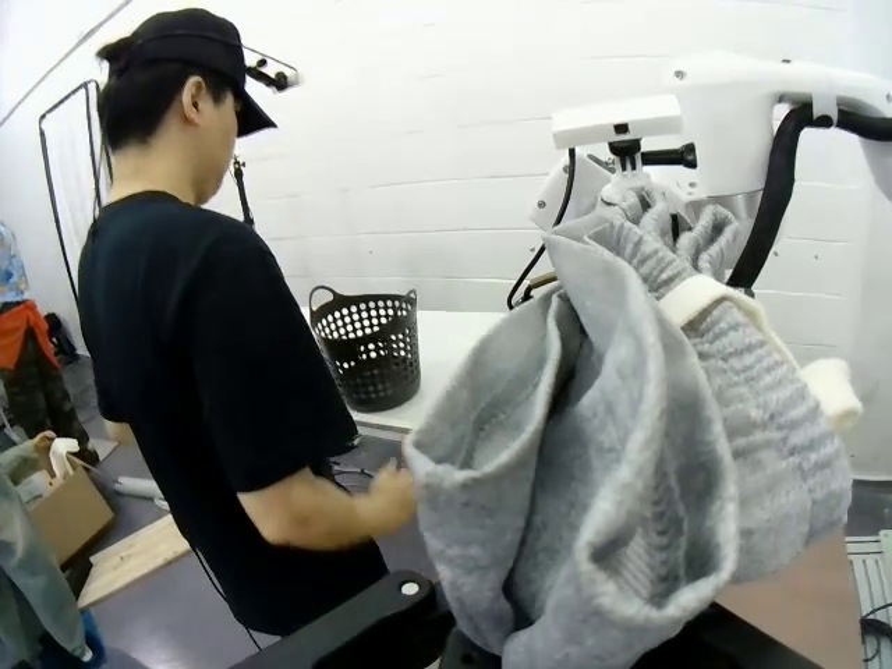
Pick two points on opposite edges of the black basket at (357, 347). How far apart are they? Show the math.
True size ≈ 25.9 cm
Edges: (362, 296), (369, 412)
Apparent size = sqrt((369 - 362)^2 + (412 - 296)^2) = 116 px
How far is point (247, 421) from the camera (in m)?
0.431
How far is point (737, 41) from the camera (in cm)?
119.6
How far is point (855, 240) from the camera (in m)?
1.266
